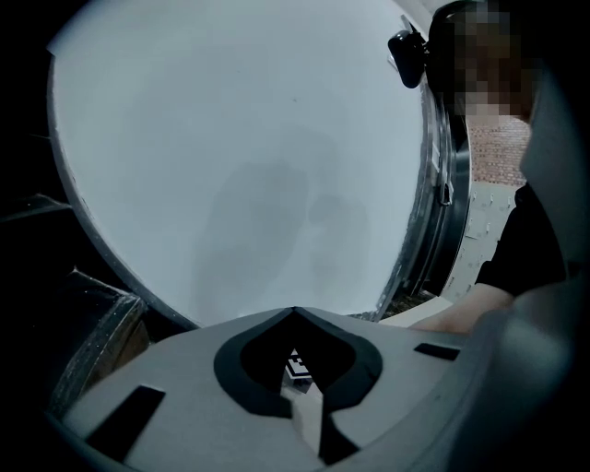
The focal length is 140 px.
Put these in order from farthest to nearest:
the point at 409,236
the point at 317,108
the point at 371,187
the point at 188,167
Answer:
the point at 409,236 > the point at 371,187 > the point at 317,108 > the point at 188,167

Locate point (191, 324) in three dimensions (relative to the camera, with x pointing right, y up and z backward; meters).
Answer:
(-0.264, -0.232, -0.263)

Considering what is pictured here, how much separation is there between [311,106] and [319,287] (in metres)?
0.51

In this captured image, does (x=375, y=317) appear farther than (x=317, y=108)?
Yes

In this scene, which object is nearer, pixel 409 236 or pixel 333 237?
pixel 333 237

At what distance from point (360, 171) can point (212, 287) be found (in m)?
0.51

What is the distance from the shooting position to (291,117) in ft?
0.92

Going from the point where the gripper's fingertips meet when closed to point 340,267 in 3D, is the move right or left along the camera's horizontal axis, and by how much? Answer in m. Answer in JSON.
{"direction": "right", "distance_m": 0.130}

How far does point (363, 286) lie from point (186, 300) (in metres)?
0.56

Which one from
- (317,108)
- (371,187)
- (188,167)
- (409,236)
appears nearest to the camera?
(188,167)

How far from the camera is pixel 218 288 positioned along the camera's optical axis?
0.960 ft

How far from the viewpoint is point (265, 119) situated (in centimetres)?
26.3

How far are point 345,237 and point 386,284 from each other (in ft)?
1.17

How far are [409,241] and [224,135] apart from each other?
73.2 centimetres

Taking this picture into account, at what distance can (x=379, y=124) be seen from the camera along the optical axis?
0.38 m

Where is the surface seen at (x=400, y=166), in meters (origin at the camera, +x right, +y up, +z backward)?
(0.404, 0.258, -0.433)

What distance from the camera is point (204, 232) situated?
0.870 feet

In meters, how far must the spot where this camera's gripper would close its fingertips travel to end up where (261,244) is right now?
0.22

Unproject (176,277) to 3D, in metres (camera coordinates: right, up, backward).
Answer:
(-0.273, -0.101, -0.253)

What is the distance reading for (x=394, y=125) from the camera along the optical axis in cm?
40.0

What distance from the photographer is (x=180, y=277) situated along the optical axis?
25.6 cm

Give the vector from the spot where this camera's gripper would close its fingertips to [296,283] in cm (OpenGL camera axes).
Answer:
(-0.7, -8.4, -25.4)

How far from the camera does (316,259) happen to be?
14.67 inches

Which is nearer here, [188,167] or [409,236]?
[188,167]

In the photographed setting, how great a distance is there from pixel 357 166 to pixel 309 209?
7.96 inches

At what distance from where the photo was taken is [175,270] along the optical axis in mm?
251

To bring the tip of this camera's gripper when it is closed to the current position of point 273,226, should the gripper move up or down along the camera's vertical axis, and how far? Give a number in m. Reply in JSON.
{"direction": "up", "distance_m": 0.069}
